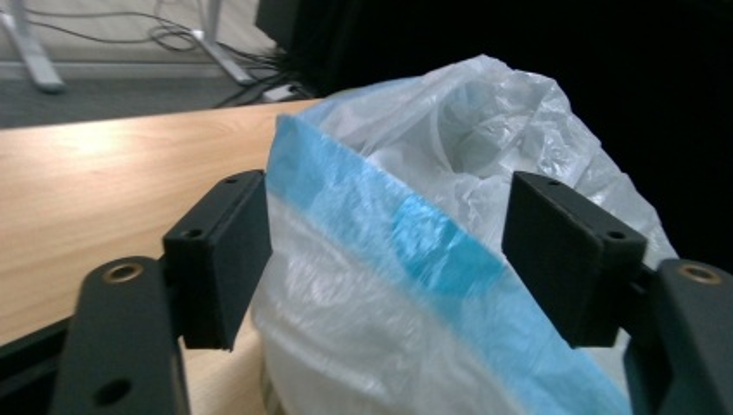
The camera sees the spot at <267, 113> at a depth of 54 centimeters.
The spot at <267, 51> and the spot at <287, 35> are 40 centimeters apart.
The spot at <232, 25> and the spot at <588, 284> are 260 centimeters apart.
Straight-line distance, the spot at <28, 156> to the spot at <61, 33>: 169 centimeters.
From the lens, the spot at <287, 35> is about 183 centimeters away.
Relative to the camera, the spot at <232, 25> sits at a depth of 226 centimeters.
